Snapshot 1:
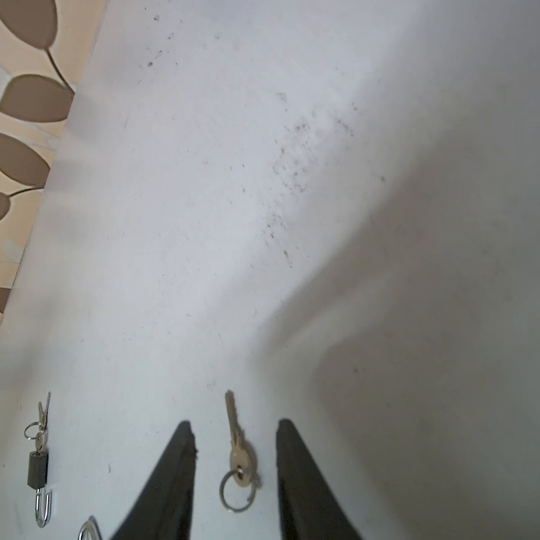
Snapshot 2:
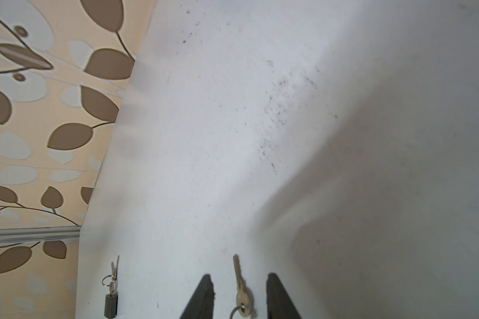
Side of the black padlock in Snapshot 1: left.
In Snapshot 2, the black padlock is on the left.
